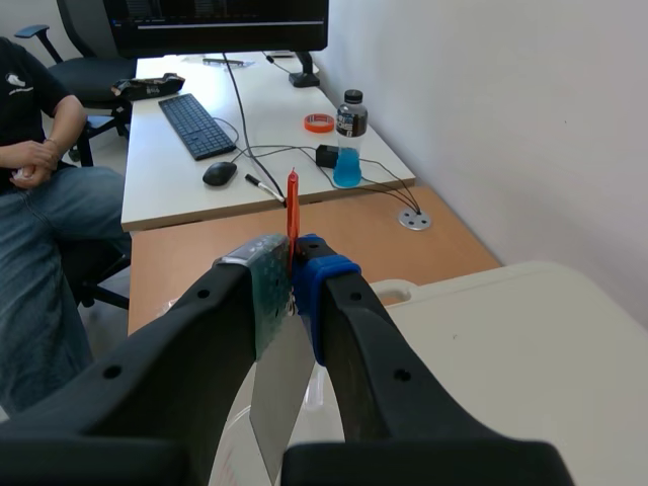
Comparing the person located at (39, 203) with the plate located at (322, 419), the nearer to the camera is the plate.
